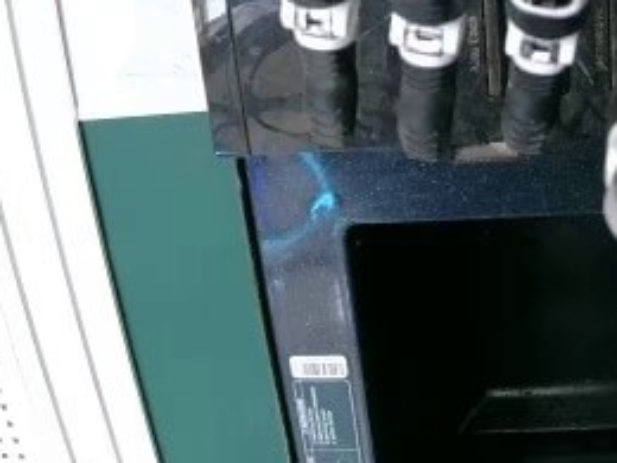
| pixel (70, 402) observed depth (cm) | 73.3 |
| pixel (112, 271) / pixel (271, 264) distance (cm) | 41.9 |
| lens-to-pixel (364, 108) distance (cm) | 24.9 |
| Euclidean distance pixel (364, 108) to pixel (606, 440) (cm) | 36.7 |
